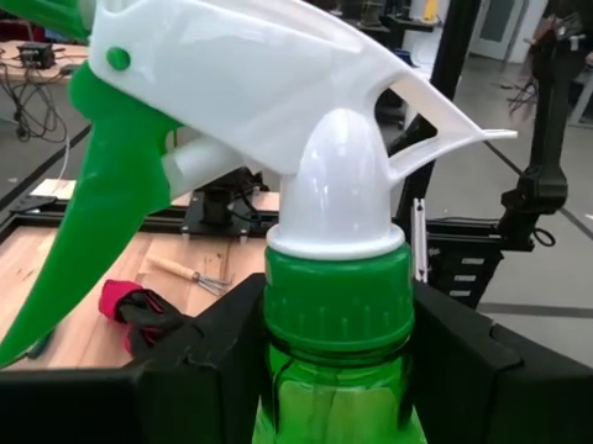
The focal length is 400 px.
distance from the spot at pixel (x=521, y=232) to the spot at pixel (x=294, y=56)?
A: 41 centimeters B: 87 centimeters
B
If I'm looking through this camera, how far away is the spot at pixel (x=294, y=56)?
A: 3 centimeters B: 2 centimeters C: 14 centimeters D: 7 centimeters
D
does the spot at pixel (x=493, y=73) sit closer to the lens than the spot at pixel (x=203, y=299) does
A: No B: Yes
A
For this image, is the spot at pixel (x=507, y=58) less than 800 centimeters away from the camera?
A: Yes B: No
A
